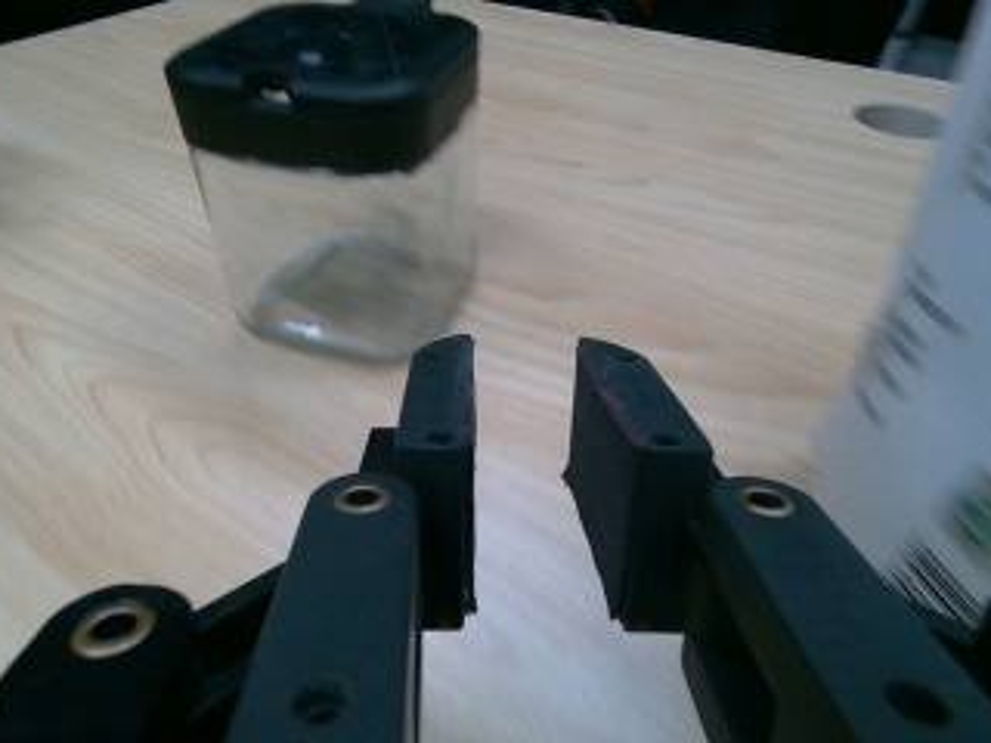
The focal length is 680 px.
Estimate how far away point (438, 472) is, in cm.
7.5
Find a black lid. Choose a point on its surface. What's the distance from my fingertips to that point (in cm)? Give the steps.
Where the fingertips would meet: at (523, 410), depth ~ 11.2 cm
Black lid: at (326, 85), depth ~ 15.9 cm
Ahead = object depth - fingertip depth = 15.9 - 11.2 = 4.7 cm
Right of the fingertips ~ -4.3 cm
Down from the fingertips ~ -7.4 cm
Total distance = sqrt(ahead**2 + right**2 + down**2) = sqrt(4.7**2 + (-4.3)**2 + (-7.4)**2) = 9.8 cm
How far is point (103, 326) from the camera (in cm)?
23.2
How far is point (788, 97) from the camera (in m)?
0.393
